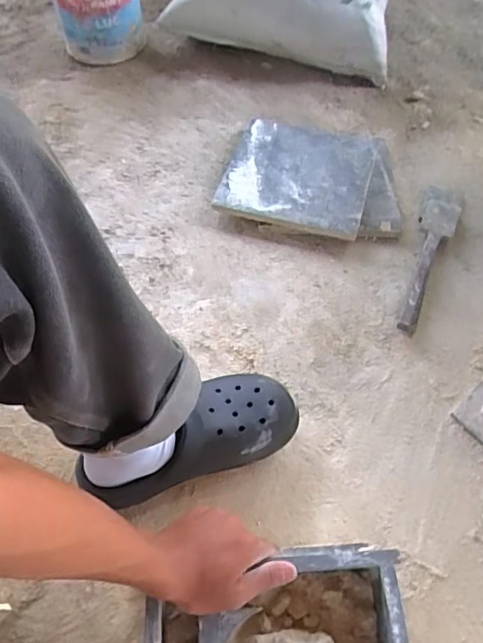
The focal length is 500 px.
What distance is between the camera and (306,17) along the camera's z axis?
40.56 inches

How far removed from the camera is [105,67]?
44.18 inches

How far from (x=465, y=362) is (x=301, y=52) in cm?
74.6

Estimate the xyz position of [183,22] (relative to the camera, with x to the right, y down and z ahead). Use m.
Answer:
(-0.127, -0.651, 1.087)

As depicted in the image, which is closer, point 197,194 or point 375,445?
point 375,445

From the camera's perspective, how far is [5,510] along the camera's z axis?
254 millimetres

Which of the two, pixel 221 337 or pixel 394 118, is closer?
pixel 221 337

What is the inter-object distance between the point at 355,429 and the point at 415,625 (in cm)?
23.2

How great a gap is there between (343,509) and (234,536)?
0.22 meters

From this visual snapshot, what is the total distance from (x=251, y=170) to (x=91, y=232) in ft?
2.14

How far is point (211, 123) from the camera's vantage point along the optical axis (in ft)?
3.33

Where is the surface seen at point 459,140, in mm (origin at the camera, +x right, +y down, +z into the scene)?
(444, -369, 1016)

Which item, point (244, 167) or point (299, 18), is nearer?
point (244, 167)

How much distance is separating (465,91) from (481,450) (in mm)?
841

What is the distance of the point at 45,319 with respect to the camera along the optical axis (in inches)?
11.18

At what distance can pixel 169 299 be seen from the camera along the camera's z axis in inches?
30.62

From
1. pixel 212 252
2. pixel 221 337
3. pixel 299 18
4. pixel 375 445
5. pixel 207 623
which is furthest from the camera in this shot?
pixel 299 18

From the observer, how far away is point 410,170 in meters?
0.97

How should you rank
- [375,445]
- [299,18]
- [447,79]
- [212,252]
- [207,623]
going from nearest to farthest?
[207,623], [375,445], [212,252], [299,18], [447,79]

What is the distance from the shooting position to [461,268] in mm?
827

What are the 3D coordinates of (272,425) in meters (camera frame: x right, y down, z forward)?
(0.037, 0.123, 0.594)

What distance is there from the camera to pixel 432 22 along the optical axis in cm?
127.0
